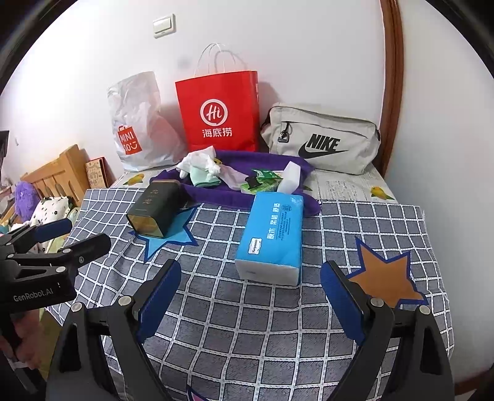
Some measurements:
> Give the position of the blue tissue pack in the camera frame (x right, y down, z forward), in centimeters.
(2.6, 5.2, 25.4)
